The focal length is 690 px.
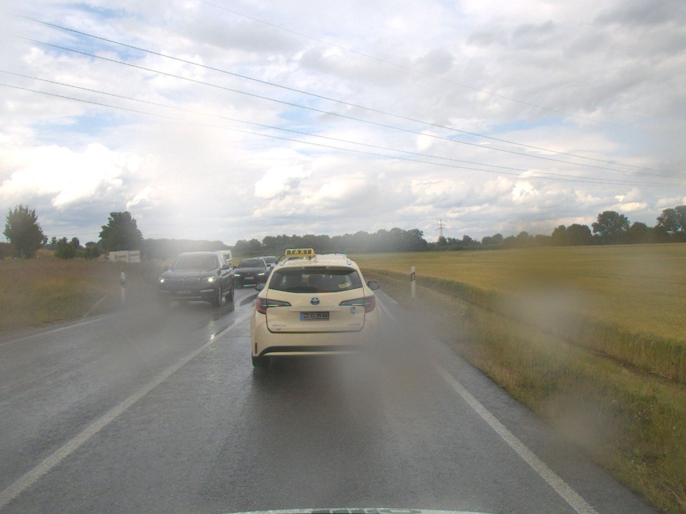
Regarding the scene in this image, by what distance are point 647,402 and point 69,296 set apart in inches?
928

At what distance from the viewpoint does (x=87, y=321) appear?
16.5m

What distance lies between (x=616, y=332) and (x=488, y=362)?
6.76m

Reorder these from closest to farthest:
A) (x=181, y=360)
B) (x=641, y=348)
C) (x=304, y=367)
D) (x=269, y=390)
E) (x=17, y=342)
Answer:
1. (x=269, y=390)
2. (x=304, y=367)
3. (x=181, y=360)
4. (x=17, y=342)
5. (x=641, y=348)

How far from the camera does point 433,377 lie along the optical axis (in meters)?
8.64

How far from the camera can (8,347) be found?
11460 mm

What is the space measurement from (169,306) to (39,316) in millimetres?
4149

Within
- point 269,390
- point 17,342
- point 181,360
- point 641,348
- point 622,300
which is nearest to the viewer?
point 269,390

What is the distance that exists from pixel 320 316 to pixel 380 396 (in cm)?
128

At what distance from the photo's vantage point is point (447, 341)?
467 inches

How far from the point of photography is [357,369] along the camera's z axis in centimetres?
905

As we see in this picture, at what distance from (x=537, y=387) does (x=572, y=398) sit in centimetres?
105

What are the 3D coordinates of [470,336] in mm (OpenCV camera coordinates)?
(2159, 1295, 11824)

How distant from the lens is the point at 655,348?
12936mm

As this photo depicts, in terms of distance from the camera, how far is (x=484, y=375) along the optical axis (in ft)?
28.6

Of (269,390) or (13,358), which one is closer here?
(269,390)

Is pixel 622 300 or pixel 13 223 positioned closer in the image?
pixel 622 300

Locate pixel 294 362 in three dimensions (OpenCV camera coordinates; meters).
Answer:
(-0.59, 1.23, 8.44)

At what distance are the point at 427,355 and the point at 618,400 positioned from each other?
435 cm

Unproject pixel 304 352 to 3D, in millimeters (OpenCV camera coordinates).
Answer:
(-464, 1092, 8312)

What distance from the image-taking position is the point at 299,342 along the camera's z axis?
8341mm

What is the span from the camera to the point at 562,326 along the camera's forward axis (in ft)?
59.6

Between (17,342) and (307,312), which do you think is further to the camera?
(17,342)
